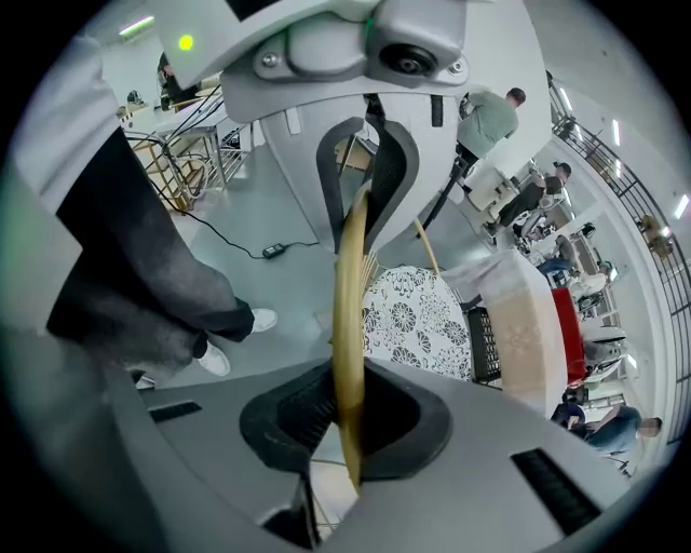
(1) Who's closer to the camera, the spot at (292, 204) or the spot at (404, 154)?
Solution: spot at (404, 154)
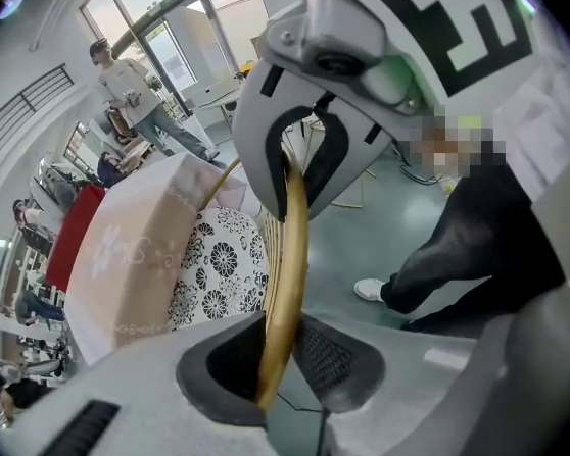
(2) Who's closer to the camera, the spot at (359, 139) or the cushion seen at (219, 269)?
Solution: spot at (359, 139)
